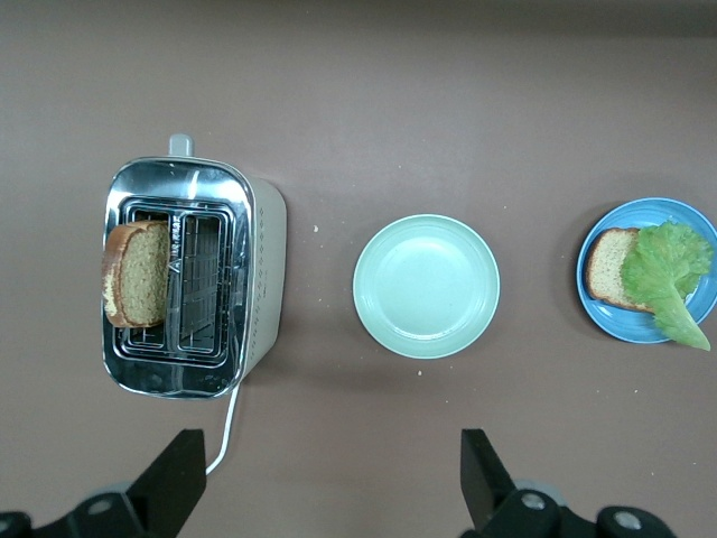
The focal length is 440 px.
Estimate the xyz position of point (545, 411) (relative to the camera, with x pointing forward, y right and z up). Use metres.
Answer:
(0.629, 0.266, -0.201)

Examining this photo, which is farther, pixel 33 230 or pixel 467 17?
pixel 33 230

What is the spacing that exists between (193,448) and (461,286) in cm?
50.3

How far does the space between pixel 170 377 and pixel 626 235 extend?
23.23 inches

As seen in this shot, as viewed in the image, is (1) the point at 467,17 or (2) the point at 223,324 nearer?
(2) the point at 223,324

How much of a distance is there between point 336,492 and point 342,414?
0.125 metres

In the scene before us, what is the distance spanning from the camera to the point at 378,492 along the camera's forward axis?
0.649 metres

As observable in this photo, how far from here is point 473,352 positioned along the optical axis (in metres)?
0.622

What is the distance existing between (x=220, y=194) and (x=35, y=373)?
47.1 cm

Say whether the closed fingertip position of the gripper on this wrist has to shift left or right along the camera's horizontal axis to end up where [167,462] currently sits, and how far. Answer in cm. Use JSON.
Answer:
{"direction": "left", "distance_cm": 4.6}

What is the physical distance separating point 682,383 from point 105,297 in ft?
2.444

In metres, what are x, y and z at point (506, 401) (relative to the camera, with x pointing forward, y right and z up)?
(0.629, 0.210, -0.186)

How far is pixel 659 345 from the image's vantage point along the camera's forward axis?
615 millimetres

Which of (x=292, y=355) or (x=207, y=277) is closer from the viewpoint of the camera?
(x=207, y=277)

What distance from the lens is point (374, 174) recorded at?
600mm

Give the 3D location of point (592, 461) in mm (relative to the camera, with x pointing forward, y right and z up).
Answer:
(635, 339, -276)

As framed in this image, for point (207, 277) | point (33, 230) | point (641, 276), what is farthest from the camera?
point (33, 230)

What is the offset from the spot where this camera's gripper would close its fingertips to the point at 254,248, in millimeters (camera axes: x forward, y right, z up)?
(276, -99, 88)

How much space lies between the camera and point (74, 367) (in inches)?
25.22

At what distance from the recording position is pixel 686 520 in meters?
0.640

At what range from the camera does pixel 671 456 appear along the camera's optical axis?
0.631 meters

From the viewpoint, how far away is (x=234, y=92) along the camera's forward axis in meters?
0.593

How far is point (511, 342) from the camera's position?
0.619 metres

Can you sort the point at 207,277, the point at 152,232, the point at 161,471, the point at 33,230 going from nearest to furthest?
1. the point at 161,471
2. the point at 152,232
3. the point at 207,277
4. the point at 33,230

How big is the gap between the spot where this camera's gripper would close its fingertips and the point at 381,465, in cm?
53.1

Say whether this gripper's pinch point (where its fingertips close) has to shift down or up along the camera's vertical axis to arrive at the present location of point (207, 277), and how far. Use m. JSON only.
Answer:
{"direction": "up", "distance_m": 0.059}

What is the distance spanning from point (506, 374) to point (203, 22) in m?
0.647
